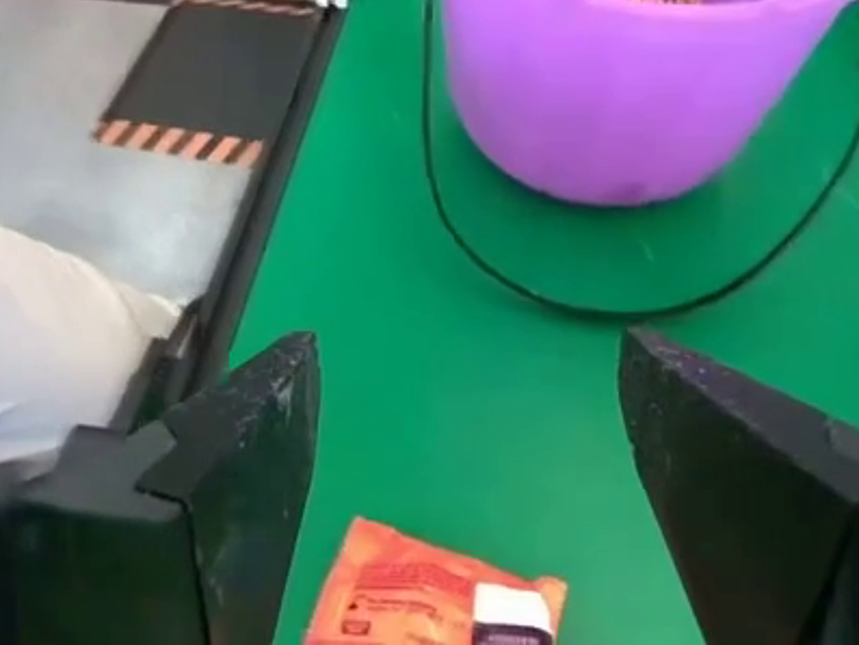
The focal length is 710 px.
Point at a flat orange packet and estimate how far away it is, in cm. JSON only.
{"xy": [433, 591], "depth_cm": 22.8}
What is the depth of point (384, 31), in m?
0.422
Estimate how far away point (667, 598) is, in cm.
24.9
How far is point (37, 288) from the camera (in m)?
0.533
